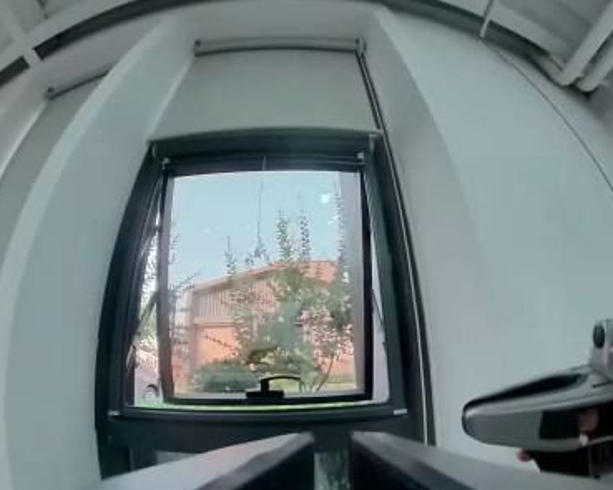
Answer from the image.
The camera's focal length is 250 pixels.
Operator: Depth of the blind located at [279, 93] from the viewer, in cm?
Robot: 86.9 cm
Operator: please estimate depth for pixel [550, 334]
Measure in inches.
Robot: 11.3 in
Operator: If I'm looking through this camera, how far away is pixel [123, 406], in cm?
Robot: 44.9 cm
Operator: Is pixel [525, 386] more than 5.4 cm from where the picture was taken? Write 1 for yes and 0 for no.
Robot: 1
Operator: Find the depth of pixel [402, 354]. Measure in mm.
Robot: 510 mm
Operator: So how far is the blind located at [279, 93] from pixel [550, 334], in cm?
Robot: 101.1 cm
